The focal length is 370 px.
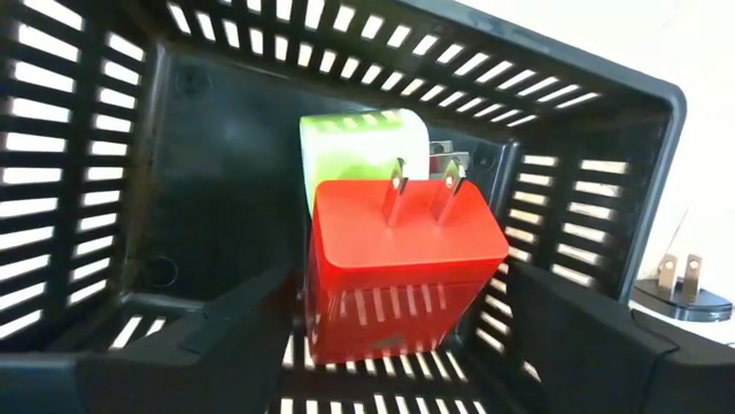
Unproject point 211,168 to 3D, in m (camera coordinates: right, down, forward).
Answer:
(-0.052, -0.014, 0.122)

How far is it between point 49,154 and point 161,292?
5.8cm

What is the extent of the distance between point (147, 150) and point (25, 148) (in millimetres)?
40

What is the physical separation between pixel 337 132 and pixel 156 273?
0.262 ft

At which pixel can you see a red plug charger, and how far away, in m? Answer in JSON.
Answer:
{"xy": [396, 270], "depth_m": 0.082}

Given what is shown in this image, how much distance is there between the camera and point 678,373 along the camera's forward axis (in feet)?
0.179

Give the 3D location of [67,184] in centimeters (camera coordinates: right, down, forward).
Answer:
(-7.5, -0.6, 9.1)

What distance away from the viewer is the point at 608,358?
0.068 metres

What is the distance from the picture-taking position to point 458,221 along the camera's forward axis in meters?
0.092

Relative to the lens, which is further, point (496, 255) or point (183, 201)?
point (183, 201)

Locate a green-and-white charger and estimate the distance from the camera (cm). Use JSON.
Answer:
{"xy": [356, 144], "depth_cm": 9.8}

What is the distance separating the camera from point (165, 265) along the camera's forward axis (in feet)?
0.408

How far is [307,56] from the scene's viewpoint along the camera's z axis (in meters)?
0.109

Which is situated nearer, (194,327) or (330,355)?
(194,327)

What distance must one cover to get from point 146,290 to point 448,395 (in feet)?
0.348

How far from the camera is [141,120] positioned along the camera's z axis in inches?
4.46

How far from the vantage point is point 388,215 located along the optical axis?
0.087 meters

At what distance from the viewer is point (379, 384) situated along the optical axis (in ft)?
0.383
